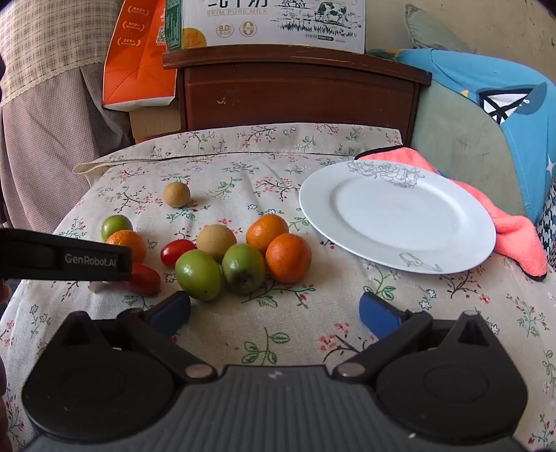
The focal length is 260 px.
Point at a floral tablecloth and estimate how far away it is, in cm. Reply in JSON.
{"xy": [243, 167], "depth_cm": 32.8}
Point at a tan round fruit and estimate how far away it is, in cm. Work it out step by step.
Location: (176, 195)
Opposite edges: (174, 181), (178, 208)
Apparent size = sqrt((178 - 174)**2 + (208 - 181)**2) = 27 px
Actual size ~ 2.6 cm
Depth = focal length * actual size / apparent size = 260 * 2.6 / 27 = 25.0 cm
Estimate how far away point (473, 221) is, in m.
0.202
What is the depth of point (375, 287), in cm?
16.3
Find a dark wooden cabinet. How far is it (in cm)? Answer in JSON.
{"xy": [295, 97], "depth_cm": 39.5}
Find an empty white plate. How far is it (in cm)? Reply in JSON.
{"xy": [396, 216], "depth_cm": 22.7}
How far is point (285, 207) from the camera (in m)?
0.248
